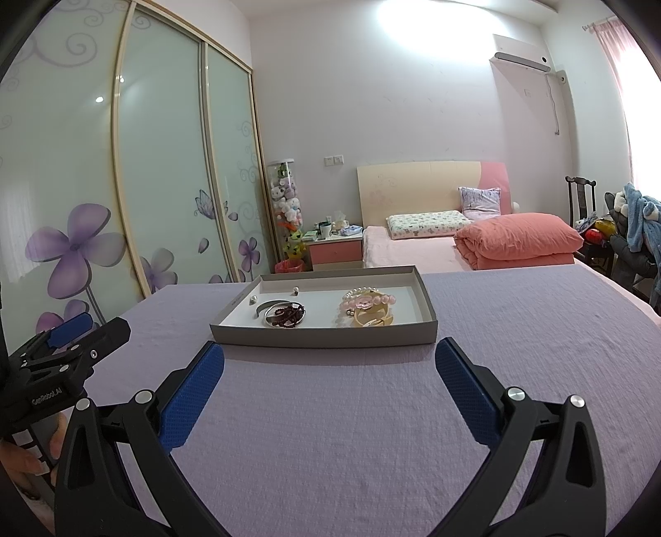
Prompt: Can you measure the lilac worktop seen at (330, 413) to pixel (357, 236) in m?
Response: 1.90 m.

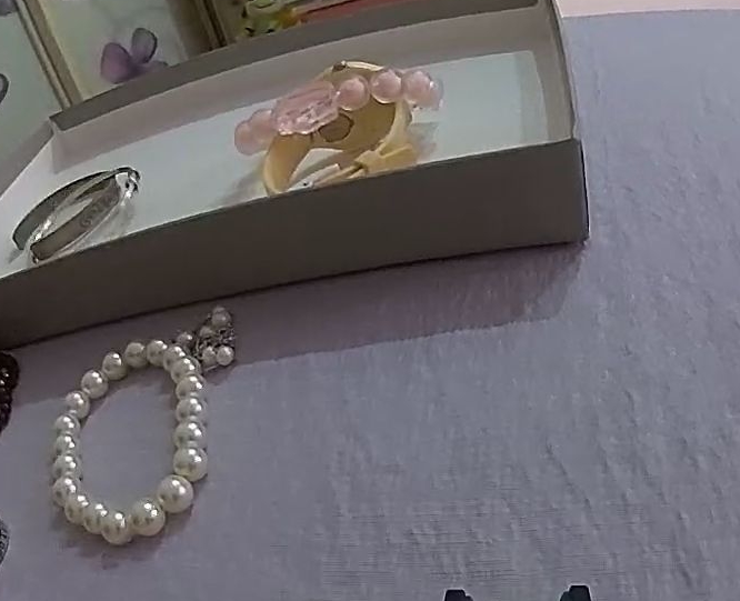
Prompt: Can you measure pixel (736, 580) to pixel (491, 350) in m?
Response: 0.09 m.

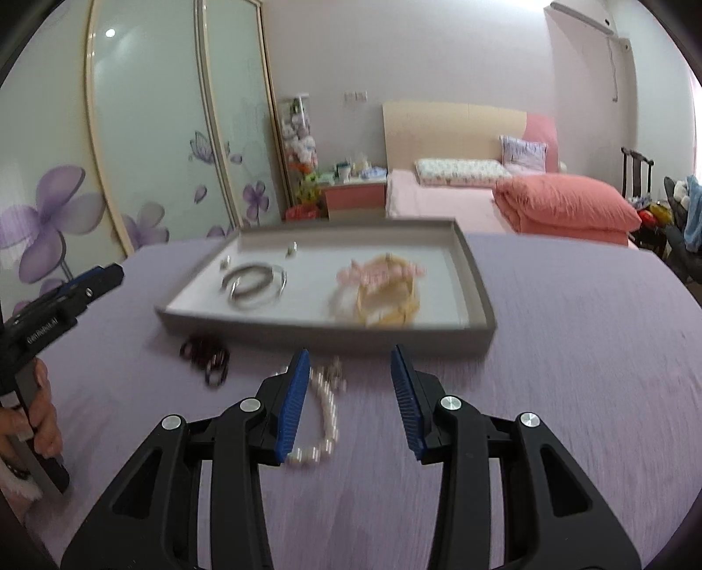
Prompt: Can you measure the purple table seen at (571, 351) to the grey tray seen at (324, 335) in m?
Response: 0.22 m.

